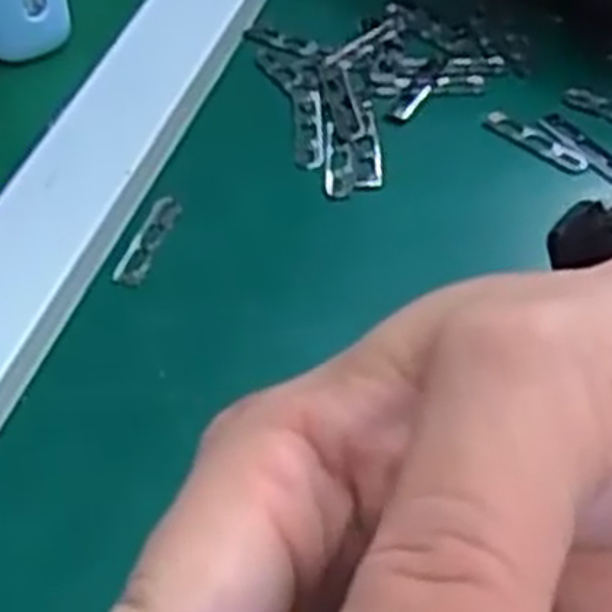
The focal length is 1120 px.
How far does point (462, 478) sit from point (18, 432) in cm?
22.0

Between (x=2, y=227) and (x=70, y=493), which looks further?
(x=2, y=227)

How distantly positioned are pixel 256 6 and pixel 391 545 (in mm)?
389

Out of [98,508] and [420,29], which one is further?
[420,29]

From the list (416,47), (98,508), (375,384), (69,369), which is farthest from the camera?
(416,47)

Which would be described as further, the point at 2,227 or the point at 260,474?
the point at 2,227

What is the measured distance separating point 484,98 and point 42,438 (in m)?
0.217

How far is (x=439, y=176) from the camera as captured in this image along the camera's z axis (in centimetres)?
40.1

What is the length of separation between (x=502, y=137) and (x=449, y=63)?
4.9 cm

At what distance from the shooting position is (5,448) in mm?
311

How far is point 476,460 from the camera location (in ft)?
0.394

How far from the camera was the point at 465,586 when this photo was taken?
0.113 metres

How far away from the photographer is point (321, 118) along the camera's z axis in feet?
1.382

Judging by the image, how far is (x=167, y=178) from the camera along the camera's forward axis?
1.298ft

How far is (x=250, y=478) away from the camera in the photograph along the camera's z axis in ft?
0.495

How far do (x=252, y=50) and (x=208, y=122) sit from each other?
50mm

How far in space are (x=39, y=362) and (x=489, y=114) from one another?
0.192m

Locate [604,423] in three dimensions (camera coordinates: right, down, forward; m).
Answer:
(0.034, 0.014, 0.127)

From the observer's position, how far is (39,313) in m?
0.352

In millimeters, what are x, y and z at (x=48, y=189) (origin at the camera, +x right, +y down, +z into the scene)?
(-87, -39, 388)

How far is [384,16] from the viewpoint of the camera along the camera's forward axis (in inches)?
18.69

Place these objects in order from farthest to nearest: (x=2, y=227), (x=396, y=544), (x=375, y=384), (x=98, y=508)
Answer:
(x=2, y=227)
(x=98, y=508)
(x=375, y=384)
(x=396, y=544)

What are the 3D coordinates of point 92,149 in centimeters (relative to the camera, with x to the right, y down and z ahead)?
(-7.5, -5.4, 40.2)
